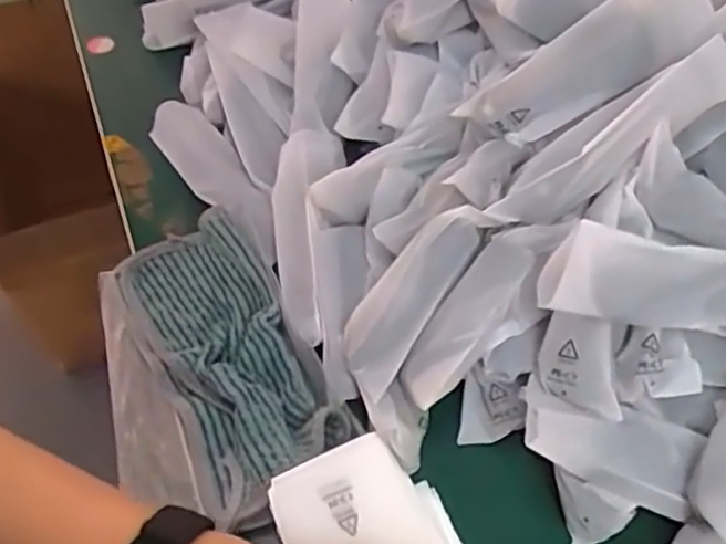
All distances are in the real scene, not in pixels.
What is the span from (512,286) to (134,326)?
250 mm

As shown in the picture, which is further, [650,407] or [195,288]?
[195,288]

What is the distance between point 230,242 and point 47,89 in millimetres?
1105

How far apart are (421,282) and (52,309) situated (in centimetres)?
91.9

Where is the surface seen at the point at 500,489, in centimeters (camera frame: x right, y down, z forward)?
(8.2, 13.0, 42.1)

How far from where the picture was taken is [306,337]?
0.444 meters

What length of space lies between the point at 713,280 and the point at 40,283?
99.9 cm

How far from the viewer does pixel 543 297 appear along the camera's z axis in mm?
384

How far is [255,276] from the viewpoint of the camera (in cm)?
48.9

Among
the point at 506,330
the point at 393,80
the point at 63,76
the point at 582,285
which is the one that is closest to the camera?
the point at 582,285

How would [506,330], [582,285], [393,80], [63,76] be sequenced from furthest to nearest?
[63,76] → [393,80] → [506,330] → [582,285]

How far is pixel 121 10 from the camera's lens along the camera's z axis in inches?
26.83

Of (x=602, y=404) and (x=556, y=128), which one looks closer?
(x=602, y=404)

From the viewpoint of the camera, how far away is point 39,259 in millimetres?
1052

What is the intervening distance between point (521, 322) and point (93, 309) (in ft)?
3.011

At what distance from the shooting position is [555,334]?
40.6cm

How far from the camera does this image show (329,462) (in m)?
0.392

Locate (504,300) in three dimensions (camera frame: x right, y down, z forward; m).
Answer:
(0.081, 0.016, 0.402)

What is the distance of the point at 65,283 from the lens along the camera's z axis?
1.115 m

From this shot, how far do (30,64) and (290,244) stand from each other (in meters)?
1.123

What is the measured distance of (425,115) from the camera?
1.531 feet

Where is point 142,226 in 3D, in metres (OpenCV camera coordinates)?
(-0.168, -0.035, 0.545)
